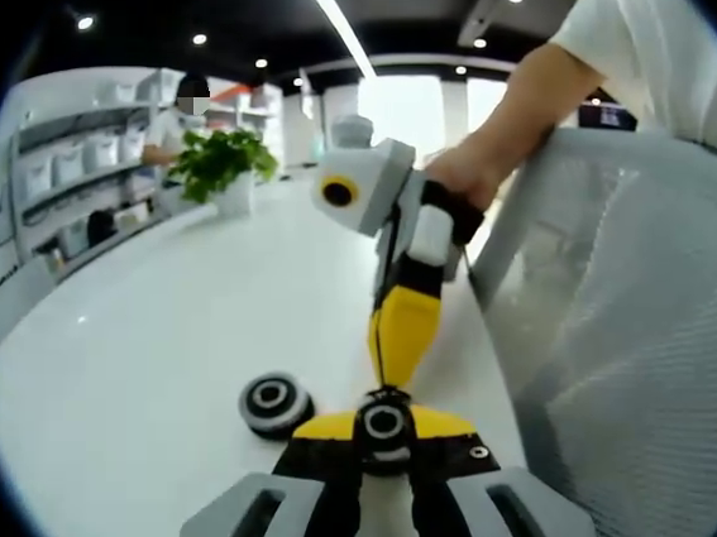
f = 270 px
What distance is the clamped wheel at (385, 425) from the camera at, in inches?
About 4.4 in

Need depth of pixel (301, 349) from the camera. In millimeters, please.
About 200 mm

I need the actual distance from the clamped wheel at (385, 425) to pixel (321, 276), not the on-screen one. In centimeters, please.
About 22.2 cm

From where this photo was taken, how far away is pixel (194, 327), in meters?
About 0.235 m

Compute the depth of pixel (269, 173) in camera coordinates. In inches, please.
About 31.8 in

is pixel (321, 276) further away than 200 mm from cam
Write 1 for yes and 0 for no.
1

